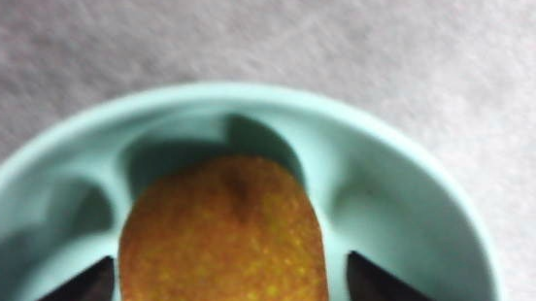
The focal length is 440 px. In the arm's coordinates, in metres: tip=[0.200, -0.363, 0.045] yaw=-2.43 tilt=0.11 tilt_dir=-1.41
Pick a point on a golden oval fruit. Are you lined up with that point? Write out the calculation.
Golden oval fruit: pixel (225, 265)
Going straight down, the gripper lands at: (236, 266)
Gap right in the picture ≈ -0.004 m
Gap up in the picture ≈ 0.014 m
Picture right, in the arm's axes = (cos(yaw), sin(yaw)) = (cos(-2.43), sin(-2.43)) = (-0.757, -0.653)
Picture up, in the arm's axes = (-sin(yaw), cos(yaw)) = (0.653, -0.757)
Move = gap right * picture right + gap up * picture up = -0.004 * (-0.757, -0.653) + 0.014 * (0.653, -0.757) = (0.012, -0.008) m
Goal = tip + move = (0.200, -0.363) + (0.012, -0.008) = (0.212, -0.371) m
Length of the move = sqrt(0.012^2 + (-0.008)^2) = 0.014 m
Lined up (within 0.02 m)? 0.014 < 0.02, so yes
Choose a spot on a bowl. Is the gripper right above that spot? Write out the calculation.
Bowl: pixel (399, 180)
Going straight down, the gripper lands at: (236, 266)
Gap right in the picture ≈ 0.047 m
Gap up in the picture ≈ 0.022 m
Picture right, in the arm's axes = (cos(yaw), sin(yaw)) = (cos(-2.43), sin(-2.43)) = (-0.757, -0.653)
Picture up, in the arm's axes = (-sin(yaw), cos(yaw)) = (0.653, -0.757)
Move = gap right * picture right + gap up * picture up = 0.047 * (-0.757, -0.653) + 0.022 * (0.653, -0.757) = (-0.021, -0.047) m
Goal = tip + move = (0.200, -0.363) + (-0.021, -0.047) = (0.179, -0.410) m
Length of the move = sqrt((-0.021)^2 + (-0.047)^2) = 0.051 m
Lined up (within 0.02 m)? 0.051 >= 0.02, so no
